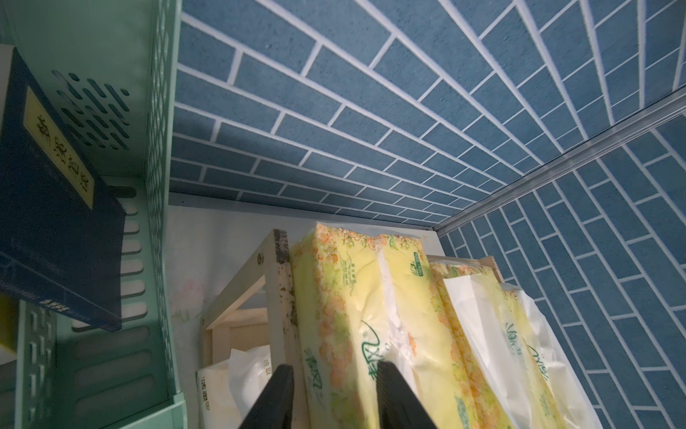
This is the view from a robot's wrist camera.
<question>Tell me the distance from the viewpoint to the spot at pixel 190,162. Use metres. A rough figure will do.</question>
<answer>0.32 m</answer>
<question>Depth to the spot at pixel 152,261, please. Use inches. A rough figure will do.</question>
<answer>11 in</answer>
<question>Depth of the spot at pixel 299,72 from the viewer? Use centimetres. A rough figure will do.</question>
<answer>24 cm</answer>
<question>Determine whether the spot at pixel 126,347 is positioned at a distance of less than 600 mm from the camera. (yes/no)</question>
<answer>Yes</answer>
